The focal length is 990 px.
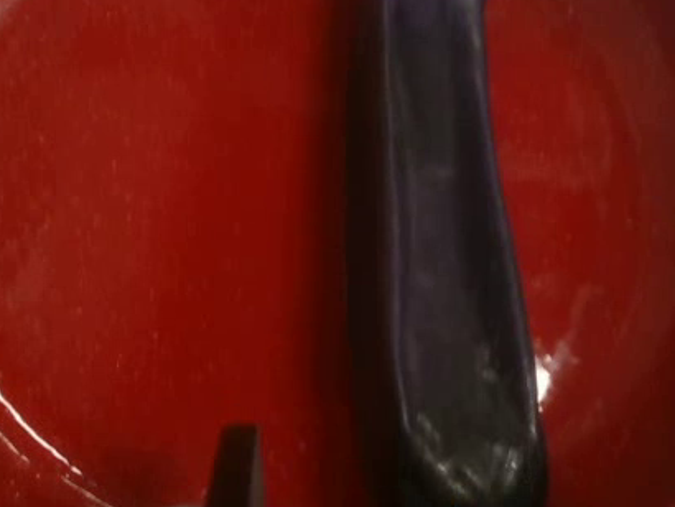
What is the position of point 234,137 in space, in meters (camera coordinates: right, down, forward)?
(-0.027, -0.031, 0.262)

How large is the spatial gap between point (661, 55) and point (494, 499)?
0.132 meters

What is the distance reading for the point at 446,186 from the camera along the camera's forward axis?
23.2cm

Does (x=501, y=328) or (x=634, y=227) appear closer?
(x=501, y=328)

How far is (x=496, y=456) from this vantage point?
0.216m

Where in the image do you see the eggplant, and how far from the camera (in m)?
(440, 292), 0.224 m

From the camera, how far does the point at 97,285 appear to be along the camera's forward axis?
0.810 ft

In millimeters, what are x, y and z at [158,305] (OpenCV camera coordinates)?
(-45, 13, 248)

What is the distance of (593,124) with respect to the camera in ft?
0.905

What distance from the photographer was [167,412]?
0.794 ft

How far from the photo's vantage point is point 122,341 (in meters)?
0.244

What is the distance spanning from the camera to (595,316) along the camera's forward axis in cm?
26.3

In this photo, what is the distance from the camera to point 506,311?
225 millimetres

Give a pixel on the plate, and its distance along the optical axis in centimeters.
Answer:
(97, 211), 25.2 centimeters

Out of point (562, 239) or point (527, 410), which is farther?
point (562, 239)

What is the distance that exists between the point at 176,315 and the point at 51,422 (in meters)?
0.040

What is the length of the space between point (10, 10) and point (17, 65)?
0.014 metres

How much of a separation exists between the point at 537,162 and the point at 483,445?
8.9 centimetres

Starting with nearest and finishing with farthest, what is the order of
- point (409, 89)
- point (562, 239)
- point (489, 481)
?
point (489, 481) < point (409, 89) < point (562, 239)
